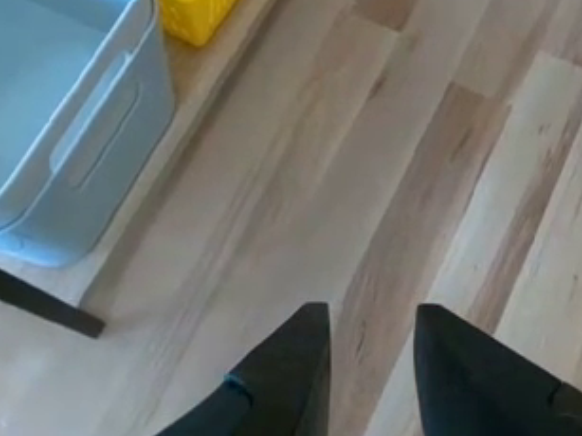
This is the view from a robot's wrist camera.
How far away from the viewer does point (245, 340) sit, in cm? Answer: around 34.6 centimetres
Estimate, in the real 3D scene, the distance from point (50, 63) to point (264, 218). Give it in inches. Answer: around 5.7 inches
